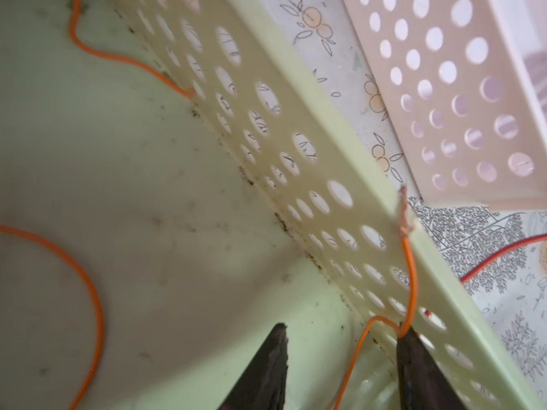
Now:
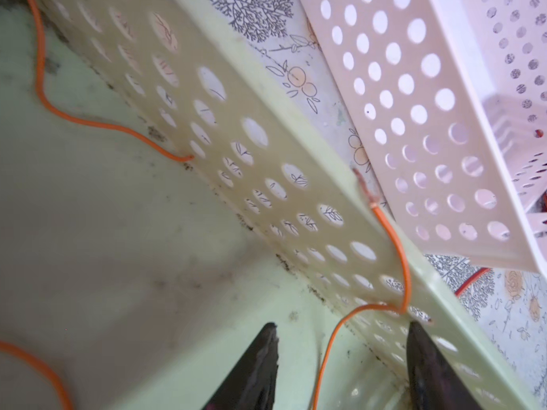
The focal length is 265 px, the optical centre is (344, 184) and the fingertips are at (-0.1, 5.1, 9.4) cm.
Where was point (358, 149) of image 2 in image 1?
[374, 95]
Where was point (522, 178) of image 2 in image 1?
out of view
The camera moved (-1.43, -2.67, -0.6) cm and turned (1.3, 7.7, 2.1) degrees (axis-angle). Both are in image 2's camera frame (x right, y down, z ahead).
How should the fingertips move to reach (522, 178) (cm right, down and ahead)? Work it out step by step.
Same point in image 1: out of view, so can't triangulate
Depth by eye ~ 21.8 cm
Right of the camera = (x - centre x) * depth / focal length = (522 - 344) * 21.8 / 265 = 14.6 cm
Down from the camera = (y - centre y) * depth / focal length = (178 - 184) * 21.8 / 265 = -0.5 cm
From the fingertips = (right, down, depth) - fingertips = (14.6, -0.5, 21.8) - (-0.1, 5.1, 9.4) = (14.7, -5.6, 12.4) cm
Is that point where the fingertips would close? no
